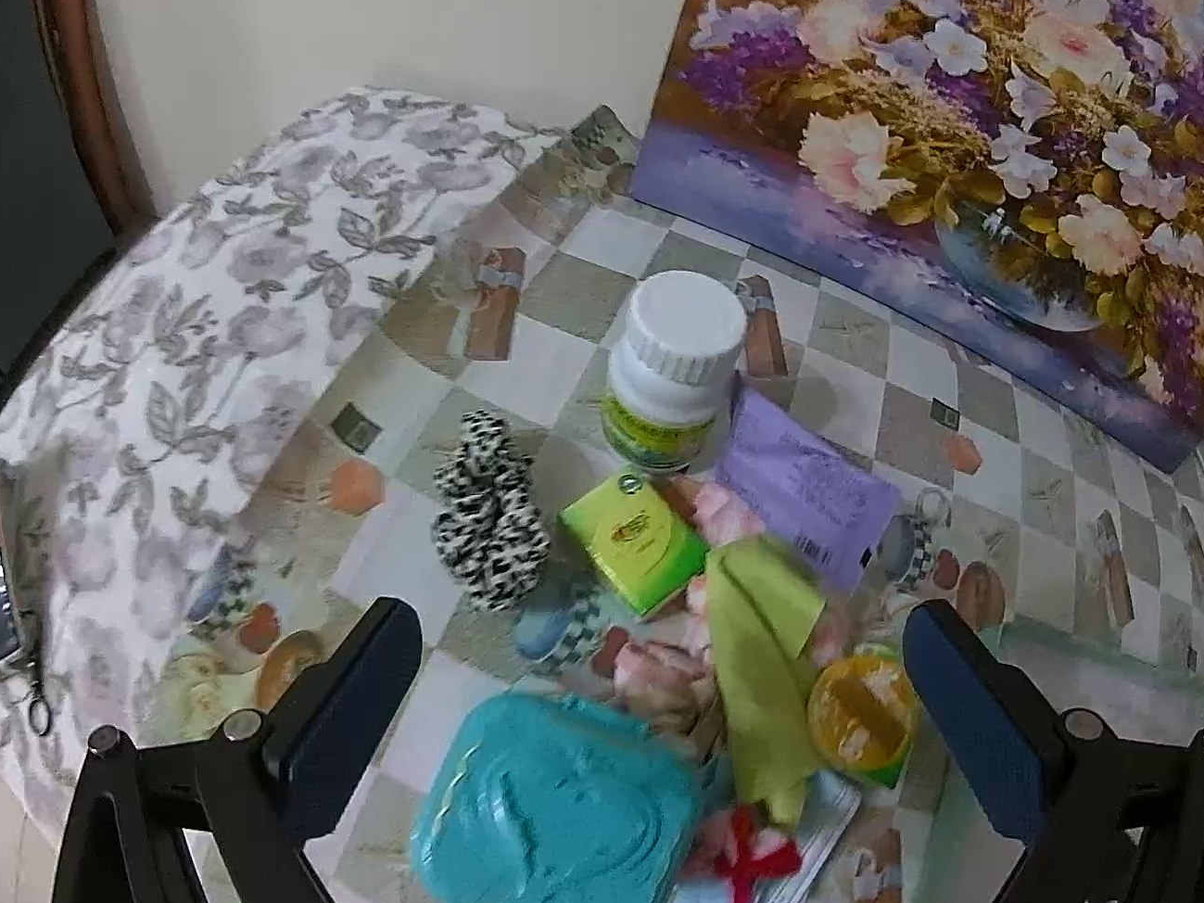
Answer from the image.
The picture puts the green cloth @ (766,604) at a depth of 0.227 meters.
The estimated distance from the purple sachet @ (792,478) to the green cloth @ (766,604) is 0.058 meters.
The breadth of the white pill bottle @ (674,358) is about 0.056 meters.
